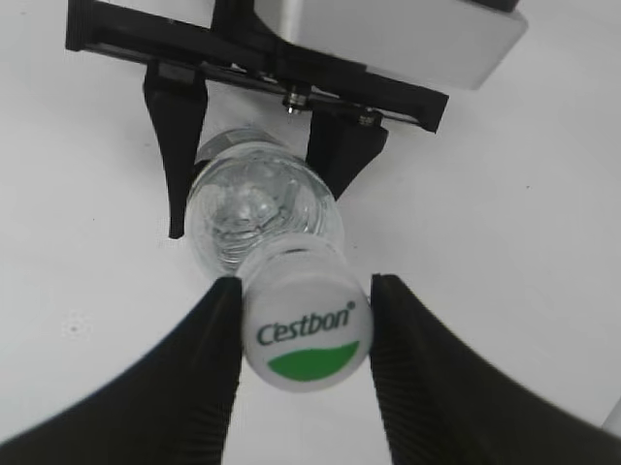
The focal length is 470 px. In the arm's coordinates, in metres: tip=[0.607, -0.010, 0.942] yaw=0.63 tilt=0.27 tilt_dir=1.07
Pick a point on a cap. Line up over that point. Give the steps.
Cap: pixel (306, 335)
Spot straight below the gripper: (308, 314)
Gap right in the image ≈ -0.005 m
Gap up in the image ≈ 0.004 m
Image right, in the arm's axes = (cos(yaw), sin(yaw)) = (cos(0.63), sin(0.63)) = (0.808, 0.589)
Image up, in the arm's axes = (-sin(yaw), cos(yaw)) = (-0.589, 0.808)
Move = gap right * image right + gap up * image up = -0.005 * (0.808, 0.589) + 0.004 * (-0.589, 0.808) = (-0.006, 0.000) m
New position = tip + move = (0.607, -0.010) + (-0.006, 0.000) = (0.601, -0.010) m
Length of the move = sqrt((-0.006)^2 + 0.000^2) = 0.006 m
Already lined up (within 0.02 m)? 0.006 < 0.02, so yes
